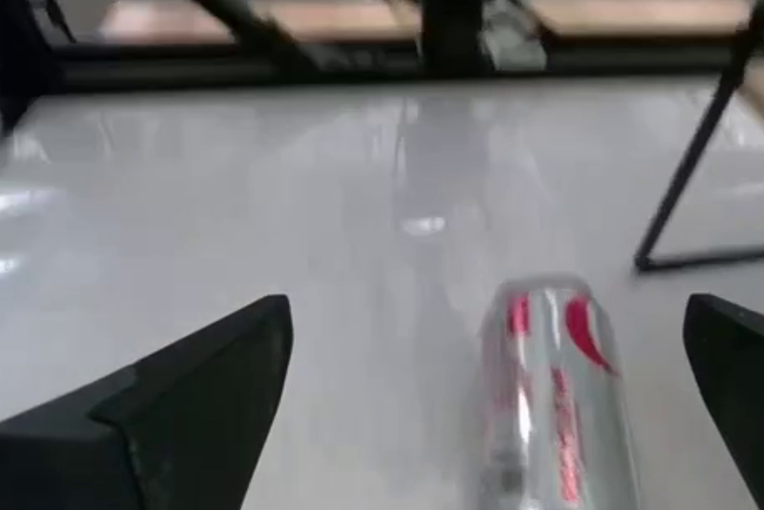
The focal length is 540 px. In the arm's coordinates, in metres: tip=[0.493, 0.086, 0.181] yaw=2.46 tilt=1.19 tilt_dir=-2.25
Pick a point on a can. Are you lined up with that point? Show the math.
Can: at (557, 405)
Spot straight below the gripper: below the picture
Error right in the picture ≈ 0.039 m
Error up in the picture ≈ 0.049 m
Picture right, in the arm's axes = (cos(yaw), sin(yaw)) = (cos(2.46), sin(2.46)) = (-0.777, 0.630)
Picture up, in the arm's axes = (-sin(yaw), cos(yaw)) = (-0.630, -0.777)
Move = error right * picture right + error up * picture up = 0.039 * (-0.777, 0.630) + 0.049 * (-0.630, -0.777) = (-0.061, -0.014) m
Goal = tip + move = (0.493, 0.086) + (-0.061, -0.014) = (0.432, 0.072) m
Distance to move = sqrt((-0.061)^2 + (-0.014)^2) = 0.063 m
Lined up (within 0.02 m)? 0.063 >= 0.02, so no
